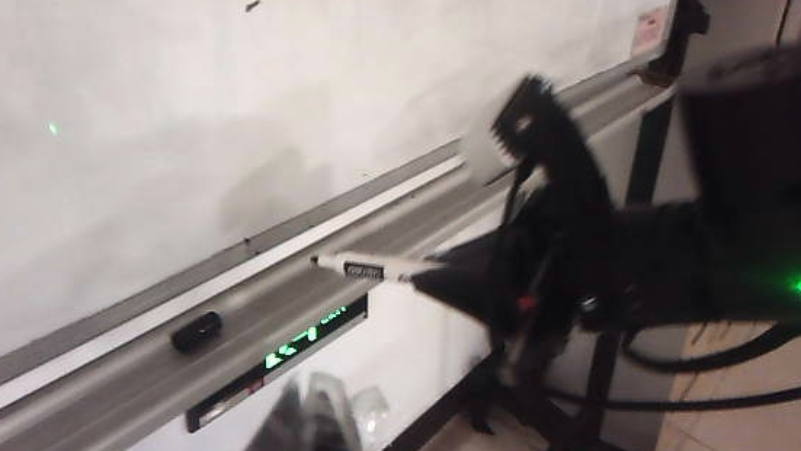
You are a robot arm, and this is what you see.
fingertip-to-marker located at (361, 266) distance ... 311 millimeters
